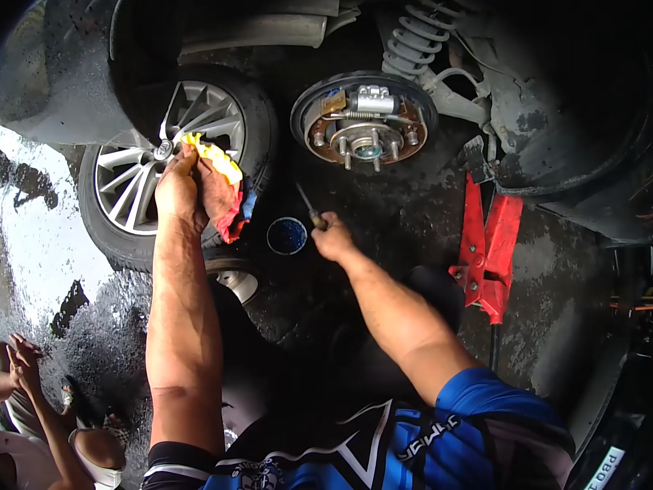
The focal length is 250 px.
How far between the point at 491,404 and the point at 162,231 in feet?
1.38

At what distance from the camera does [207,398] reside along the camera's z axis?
24.3 centimetres

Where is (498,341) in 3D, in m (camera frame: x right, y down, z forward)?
(0.553, 0.301, 0.622)

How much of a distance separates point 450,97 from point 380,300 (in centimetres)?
55.2

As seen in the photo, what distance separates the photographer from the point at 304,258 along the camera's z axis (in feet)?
2.41

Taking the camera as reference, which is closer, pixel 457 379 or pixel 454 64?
pixel 457 379

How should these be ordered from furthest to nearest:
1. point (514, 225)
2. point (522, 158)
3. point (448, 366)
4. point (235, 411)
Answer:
1. point (514, 225)
2. point (522, 158)
3. point (235, 411)
4. point (448, 366)

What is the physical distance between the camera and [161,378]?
21.8cm

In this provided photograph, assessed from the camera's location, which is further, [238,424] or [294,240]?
[294,240]

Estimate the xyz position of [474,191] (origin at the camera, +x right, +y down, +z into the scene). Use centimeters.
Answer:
(56.2, -20.7, 81.9)

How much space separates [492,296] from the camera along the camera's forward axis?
670 millimetres

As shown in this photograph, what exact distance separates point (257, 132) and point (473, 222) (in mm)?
745

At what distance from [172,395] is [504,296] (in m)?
0.94

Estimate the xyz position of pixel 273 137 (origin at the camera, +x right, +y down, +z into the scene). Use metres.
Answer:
(-0.122, -0.251, 0.541)

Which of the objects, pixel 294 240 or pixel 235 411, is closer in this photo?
pixel 235 411

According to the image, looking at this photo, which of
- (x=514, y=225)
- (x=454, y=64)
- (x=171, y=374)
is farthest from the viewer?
(x=514, y=225)

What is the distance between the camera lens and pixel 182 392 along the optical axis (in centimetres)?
22.0

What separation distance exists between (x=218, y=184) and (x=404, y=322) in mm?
325

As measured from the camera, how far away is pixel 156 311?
0.25 meters

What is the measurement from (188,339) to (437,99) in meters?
0.72

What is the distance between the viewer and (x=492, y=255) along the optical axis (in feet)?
2.32

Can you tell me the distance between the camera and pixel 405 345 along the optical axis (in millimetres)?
338

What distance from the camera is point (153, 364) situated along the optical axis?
0.23 meters
